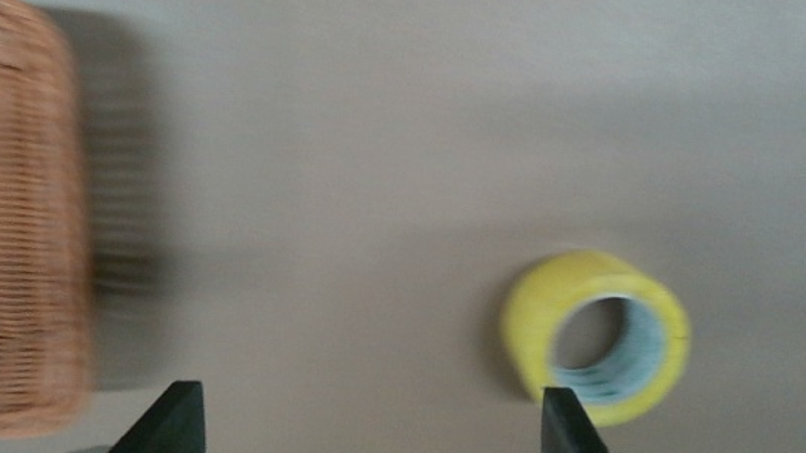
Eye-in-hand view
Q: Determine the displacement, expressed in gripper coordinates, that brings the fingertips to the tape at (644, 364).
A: You'd move 0.170m to the right, 0.070m down and 0.221m forward.
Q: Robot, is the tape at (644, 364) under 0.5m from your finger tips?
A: yes
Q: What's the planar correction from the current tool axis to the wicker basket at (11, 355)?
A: Shift 0.241m to the left and 0.053m down.
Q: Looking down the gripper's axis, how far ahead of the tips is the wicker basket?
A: Roughly 0.191m ahead of the tips.
